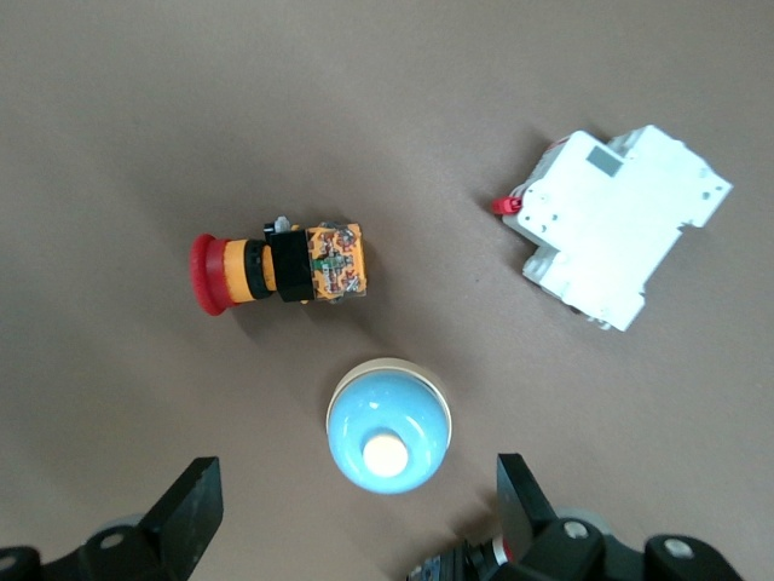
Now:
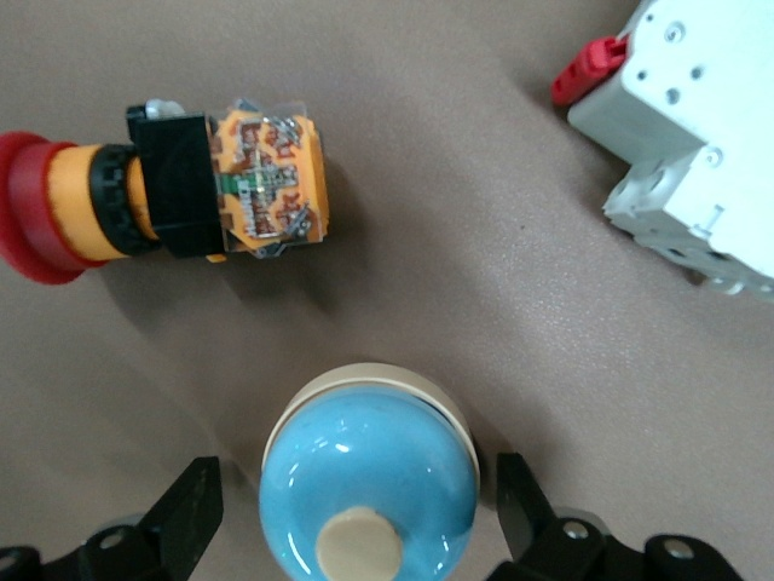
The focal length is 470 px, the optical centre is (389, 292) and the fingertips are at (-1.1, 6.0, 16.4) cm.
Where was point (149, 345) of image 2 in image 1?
[257, 347]
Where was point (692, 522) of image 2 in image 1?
[577, 450]
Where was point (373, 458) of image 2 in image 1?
[391, 410]
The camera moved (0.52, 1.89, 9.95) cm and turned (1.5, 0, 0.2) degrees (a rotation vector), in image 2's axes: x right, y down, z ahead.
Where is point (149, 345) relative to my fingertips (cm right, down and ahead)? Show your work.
Same point in image 1: (257, 347)
Lens distortion: small
Without the rotation = (257, 347) rotated by (-1.5, 0, -0.2) degrees = (257, 360)
Shift in x = 257 - 149 = 108 px
Pixels from centre = 257 - 389 = -132 px
Depth = (focal length · move right - pixels from centre · move ahead) / shift = (470 · 0.52 - (-132) · 9.95) / 108 = (244.4 - (-1313.4)) / 108 = 1557.8 / 108 = 14.4 cm
Right of the camera = (x - centre x) · depth / focal length = (149 - 389) · 14.4 / 470 = -7.4 cm
Down from the camera = (y - centre y) · depth / focal length = (345 - 292) · 14.4 / 470 = 1.6 cm
From the fingertips = (right, down, depth) - fingertips = (-7.4, 1.6, 14.4) - (-1.1, 6.0, 16.4) = (-6.3, -4.4, -2.0) cm
If I closed now, would that point be between the fingertips? no
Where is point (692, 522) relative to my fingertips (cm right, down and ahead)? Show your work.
Same point in image 1: (577, 450)
Lens distortion: small
Without the rotation = (577, 450) rotated by (-1.5, 0, -0.2) degrees = (579, 463)
Shift in x = 579 - 692 = -113 px
Pixels from centre = 579 - 389 = 190 px
Depth = (focal length · move right - pixels from centre · move ahead) / shift = (470 · 0.52 - 190 · 9.95) / (-113) = (244.4 - 1890.5) / (-113) = -1646.1 / (-113) = 14.6 cm
Right of the camera = (x - centre x) · depth / focal length = (692 - 389) · 14.6 / 470 = 9.4 cm
Down from the camera = (y - centre y) · depth / focal length = (522 - 292) · 14.6 / 470 = 7.1 cm
From the fingertips = (right, down, depth) - fingertips = (9.4, 7.1, 14.6) - (-1.1, 6.0, 16.4) = (10.5, 1.1, -1.8) cm
If I closed now, would that point be between the fingertips? no
